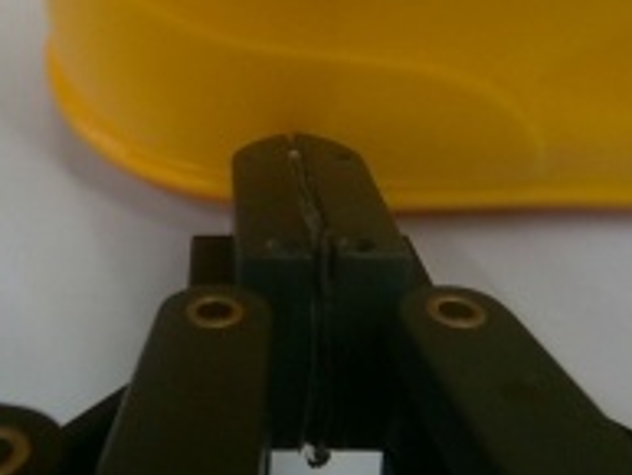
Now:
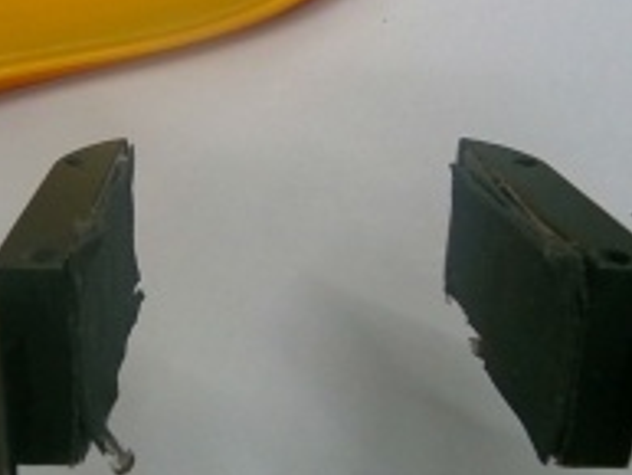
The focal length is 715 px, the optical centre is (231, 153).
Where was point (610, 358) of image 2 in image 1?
on the gripper
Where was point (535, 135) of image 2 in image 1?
out of view
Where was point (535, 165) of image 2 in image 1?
on the gripper
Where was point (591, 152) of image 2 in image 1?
out of view
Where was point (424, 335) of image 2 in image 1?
out of view
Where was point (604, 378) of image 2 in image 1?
on the gripper
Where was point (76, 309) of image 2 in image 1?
on the gripper
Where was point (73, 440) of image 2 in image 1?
on the gripper
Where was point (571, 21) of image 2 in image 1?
out of view
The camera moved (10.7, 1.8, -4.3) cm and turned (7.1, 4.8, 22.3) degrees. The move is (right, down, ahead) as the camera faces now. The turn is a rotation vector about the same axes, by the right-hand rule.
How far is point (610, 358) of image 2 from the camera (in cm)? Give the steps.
Match in image 1: it moves with the camera, so can't triangulate
Estimated depth: about 6.9 cm
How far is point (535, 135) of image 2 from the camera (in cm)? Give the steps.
Match in image 1: out of view, so can't triangulate
Estimated depth: about 15.1 cm
